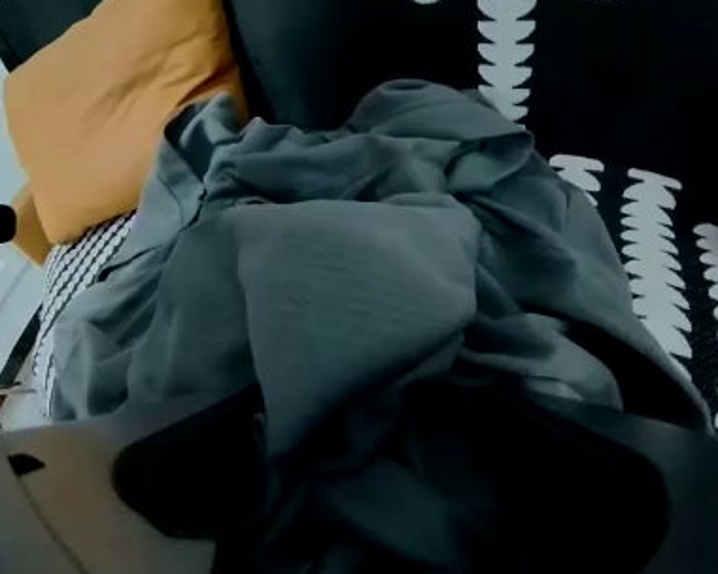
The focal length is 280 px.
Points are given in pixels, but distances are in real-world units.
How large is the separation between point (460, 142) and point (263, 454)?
0.223 metres

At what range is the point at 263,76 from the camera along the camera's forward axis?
0.328 meters

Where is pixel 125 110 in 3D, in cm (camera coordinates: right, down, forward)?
(-31.7, -22.4, 28.0)

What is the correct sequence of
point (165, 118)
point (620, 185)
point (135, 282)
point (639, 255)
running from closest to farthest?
1. point (639, 255)
2. point (620, 185)
3. point (135, 282)
4. point (165, 118)

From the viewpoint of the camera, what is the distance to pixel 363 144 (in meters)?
0.226

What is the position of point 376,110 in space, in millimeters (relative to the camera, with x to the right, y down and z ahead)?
(15, -159, 228)

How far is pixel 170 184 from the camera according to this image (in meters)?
0.305

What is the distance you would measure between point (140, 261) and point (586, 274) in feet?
1.238

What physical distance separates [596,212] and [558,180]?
0.138ft

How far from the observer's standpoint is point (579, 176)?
0.599ft

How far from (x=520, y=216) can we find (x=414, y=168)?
69 millimetres

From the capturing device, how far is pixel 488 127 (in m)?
0.186

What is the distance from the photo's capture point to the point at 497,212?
0.528ft

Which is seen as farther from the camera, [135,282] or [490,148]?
[135,282]

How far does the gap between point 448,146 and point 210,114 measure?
0.275m

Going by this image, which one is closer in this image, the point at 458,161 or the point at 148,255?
the point at 458,161

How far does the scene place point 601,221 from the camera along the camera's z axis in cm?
14.5

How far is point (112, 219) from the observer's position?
398 millimetres

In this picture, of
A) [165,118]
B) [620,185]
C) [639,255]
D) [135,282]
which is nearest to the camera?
[639,255]

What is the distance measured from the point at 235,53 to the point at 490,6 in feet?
1.169

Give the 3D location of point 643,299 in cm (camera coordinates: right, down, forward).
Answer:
(16.2, 1.2, 12.1)

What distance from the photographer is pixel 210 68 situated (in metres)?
0.288

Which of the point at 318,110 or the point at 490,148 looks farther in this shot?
the point at 318,110
